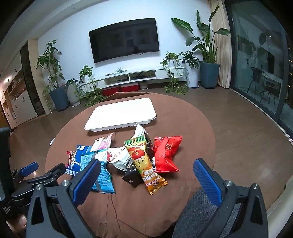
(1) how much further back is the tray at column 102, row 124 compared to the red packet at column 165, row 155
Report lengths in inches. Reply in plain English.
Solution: Around 7.2 inches deeper.
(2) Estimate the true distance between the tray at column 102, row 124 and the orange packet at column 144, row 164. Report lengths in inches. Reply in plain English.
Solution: That's roughly 11.0 inches.
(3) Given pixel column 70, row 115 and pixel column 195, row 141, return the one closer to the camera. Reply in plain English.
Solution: Pixel column 195, row 141 sits closer.
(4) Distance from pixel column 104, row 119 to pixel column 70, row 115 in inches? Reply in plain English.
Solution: Estimated: 71.4 inches.
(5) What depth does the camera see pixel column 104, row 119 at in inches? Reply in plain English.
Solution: Depth: 17.2 inches.
